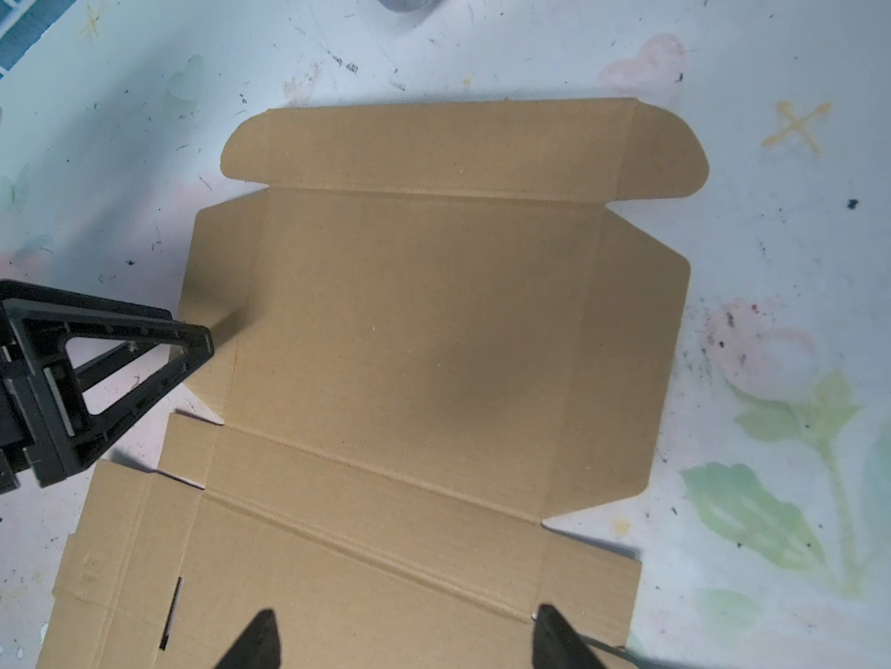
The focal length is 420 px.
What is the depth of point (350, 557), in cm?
22.5
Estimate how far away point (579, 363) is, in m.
0.195
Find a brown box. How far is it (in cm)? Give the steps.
Pixel: (442, 314)
Edge pixels: (193, 388), (649, 465)
Apparent span = √((649 − 193)² + (465 − 388)²) = 462 px
Actual span ≈ 26.0 cm
Depth = focal length × actual span / apparent span = 420 × 26.0 / 462 = 23.6 cm
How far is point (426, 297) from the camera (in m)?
0.224
